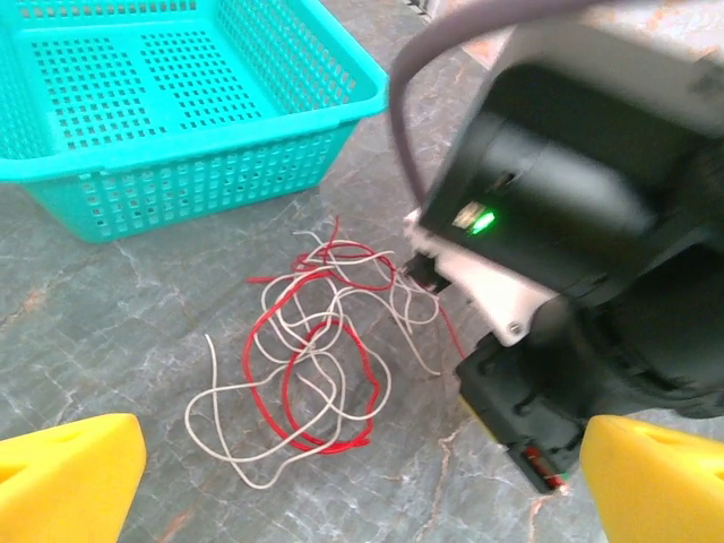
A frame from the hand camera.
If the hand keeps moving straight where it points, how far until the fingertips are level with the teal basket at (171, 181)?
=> 206 mm or so.
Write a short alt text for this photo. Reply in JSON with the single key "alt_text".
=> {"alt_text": "Tangled red and white cords on a gray marbled surface beside a teal plastic basket, with a blurry black and white device on the right."}
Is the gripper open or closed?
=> It's open.
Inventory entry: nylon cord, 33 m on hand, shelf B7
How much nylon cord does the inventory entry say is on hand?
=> The entry says there are 33 m of nylon cord on hand.
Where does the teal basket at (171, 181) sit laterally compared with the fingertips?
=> Just about 121 mm to the left.
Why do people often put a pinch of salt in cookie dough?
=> A little salt balances the sweetness and brings out the other flavors.
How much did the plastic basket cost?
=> I can't tell what the basket cost from a photo.
